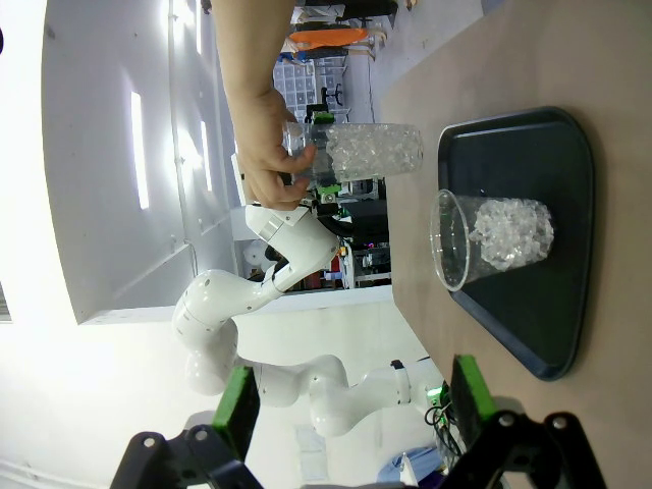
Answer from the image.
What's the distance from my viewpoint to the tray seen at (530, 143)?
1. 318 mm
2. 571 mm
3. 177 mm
1.
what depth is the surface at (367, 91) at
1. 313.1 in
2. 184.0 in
2.
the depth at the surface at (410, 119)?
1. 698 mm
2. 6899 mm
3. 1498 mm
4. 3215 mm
1.
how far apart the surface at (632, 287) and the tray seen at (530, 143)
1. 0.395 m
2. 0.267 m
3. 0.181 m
3.
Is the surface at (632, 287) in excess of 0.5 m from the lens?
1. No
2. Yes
1.
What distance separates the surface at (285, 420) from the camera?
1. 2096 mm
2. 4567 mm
1.
